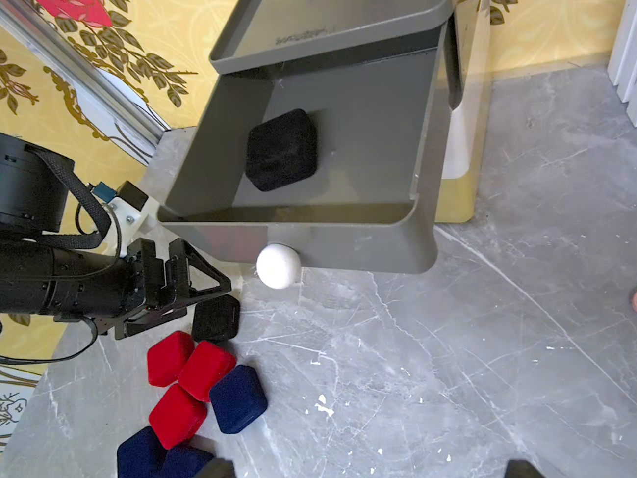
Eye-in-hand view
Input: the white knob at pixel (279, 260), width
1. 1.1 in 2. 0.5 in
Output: 1.
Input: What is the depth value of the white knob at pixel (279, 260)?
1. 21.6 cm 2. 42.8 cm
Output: 1.
